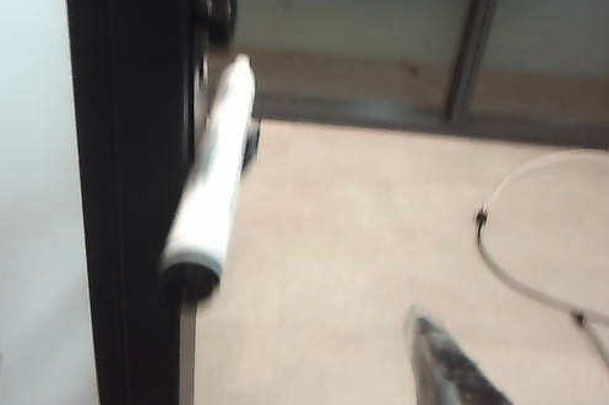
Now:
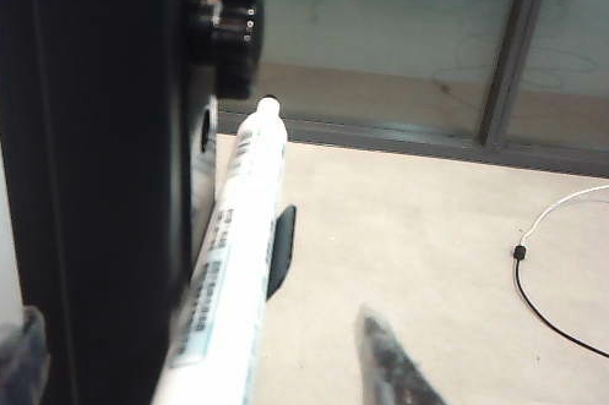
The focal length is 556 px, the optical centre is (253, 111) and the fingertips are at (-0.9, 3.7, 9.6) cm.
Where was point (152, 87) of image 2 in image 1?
[174, 42]
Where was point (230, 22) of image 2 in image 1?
[218, 8]
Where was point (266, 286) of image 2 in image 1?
[240, 171]
